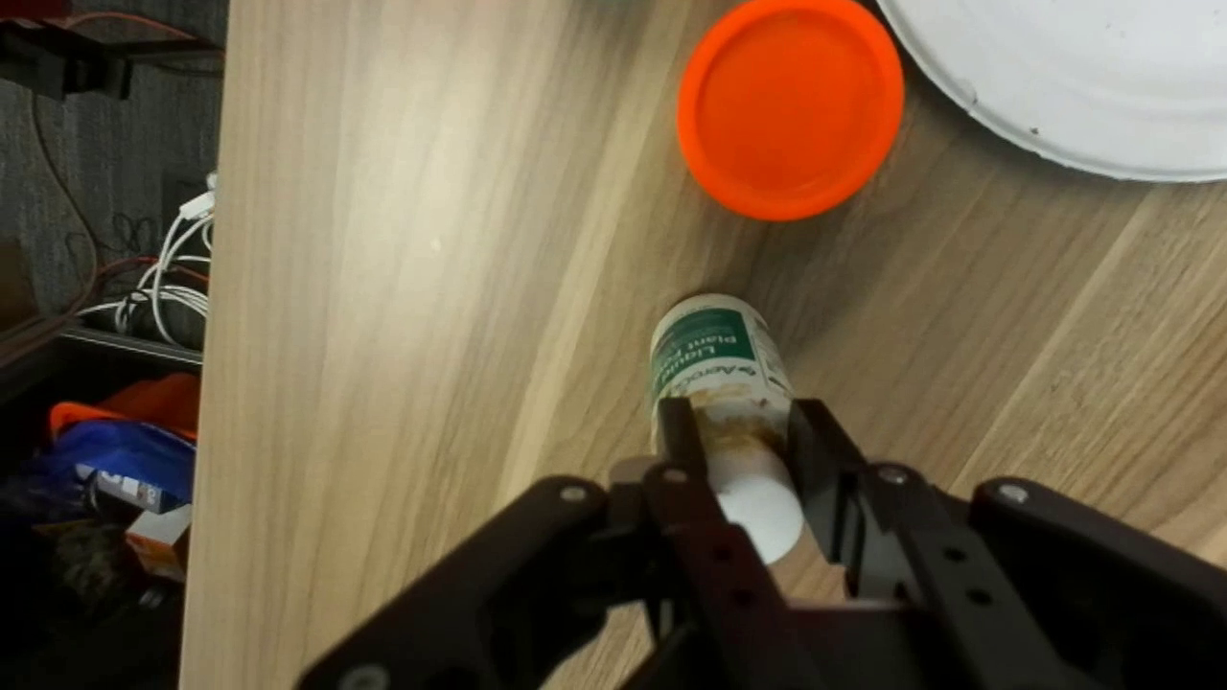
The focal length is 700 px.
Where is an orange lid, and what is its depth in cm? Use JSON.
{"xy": [790, 102], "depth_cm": 16.5}
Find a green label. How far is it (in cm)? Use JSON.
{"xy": [709, 336], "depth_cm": 20.3}
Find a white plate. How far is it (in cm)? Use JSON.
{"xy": [1088, 78], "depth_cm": 20.1}
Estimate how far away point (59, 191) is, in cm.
135.8
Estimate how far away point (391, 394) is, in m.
0.264
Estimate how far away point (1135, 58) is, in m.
0.200
